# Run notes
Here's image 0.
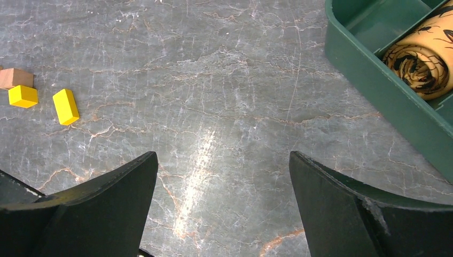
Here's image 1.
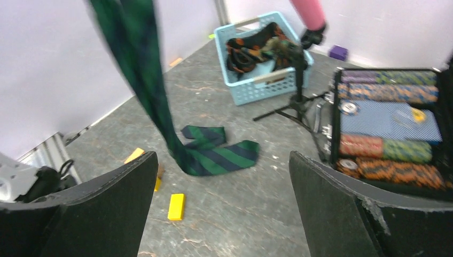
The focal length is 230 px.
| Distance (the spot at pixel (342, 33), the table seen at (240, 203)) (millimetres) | 520 |
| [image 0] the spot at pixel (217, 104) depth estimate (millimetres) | 290 |
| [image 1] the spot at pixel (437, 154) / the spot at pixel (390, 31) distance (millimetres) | 301 |
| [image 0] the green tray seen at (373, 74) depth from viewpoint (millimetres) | 187 |
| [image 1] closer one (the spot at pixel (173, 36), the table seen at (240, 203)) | table seen at (240, 203) |
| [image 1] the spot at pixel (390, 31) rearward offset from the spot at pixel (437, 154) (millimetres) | 136 |
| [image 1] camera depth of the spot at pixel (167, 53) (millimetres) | 847 |
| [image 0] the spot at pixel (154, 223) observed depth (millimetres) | 293 |
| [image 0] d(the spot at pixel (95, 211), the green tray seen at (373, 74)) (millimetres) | 211 |
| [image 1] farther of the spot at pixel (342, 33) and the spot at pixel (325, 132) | spot at pixel (342, 33) |
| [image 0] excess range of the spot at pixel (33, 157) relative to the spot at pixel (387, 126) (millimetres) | 125 |
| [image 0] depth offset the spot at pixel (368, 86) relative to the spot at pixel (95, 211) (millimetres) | 138 |
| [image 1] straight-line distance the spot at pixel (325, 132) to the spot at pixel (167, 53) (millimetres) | 634 |
